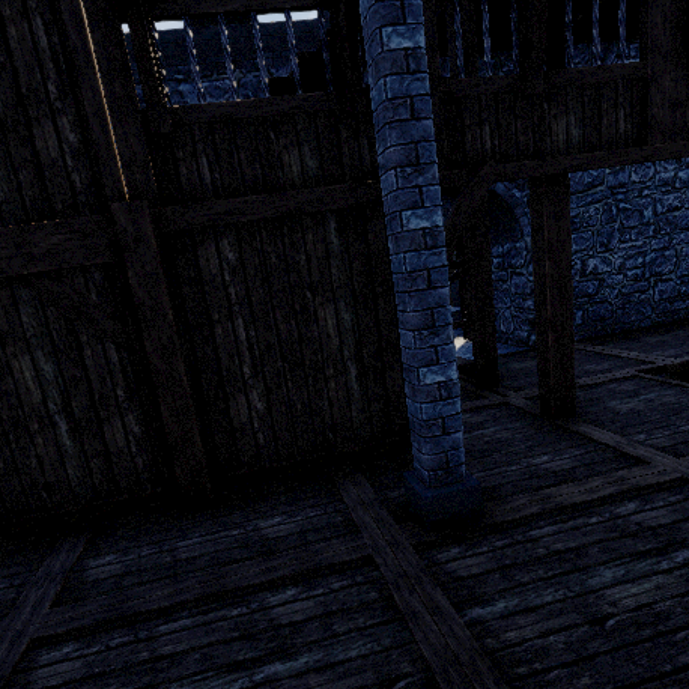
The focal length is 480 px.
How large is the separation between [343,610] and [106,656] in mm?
1670

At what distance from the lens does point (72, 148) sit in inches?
183

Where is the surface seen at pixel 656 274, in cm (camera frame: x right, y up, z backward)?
(701, 151, -1127)

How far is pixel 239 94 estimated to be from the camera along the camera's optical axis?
9002mm

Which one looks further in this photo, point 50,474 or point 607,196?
point 607,196

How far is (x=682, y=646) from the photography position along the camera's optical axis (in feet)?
8.62

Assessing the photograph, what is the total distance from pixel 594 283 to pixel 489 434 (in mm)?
6470

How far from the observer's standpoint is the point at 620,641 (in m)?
2.71

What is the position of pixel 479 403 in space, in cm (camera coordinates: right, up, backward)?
(206, -94, -740)

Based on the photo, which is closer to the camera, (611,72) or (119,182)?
(119,182)

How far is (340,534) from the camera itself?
427 centimetres

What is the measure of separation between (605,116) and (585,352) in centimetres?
520

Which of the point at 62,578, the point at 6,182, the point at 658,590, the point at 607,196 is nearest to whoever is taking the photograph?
the point at 658,590

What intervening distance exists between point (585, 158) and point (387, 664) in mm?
5622

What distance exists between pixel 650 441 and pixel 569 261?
2285mm

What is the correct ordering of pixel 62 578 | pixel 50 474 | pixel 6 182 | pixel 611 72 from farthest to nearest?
1. pixel 611 72
2. pixel 50 474
3. pixel 6 182
4. pixel 62 578

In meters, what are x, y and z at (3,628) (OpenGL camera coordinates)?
(-2.66, -2.21, -3.47)

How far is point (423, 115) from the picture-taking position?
3719 millimetres

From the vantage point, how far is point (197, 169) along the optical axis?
4951 millimetres

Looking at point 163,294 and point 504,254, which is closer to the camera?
point 163,294

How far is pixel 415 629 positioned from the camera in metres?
2.95

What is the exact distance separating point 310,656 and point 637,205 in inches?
452

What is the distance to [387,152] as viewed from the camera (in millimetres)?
3767
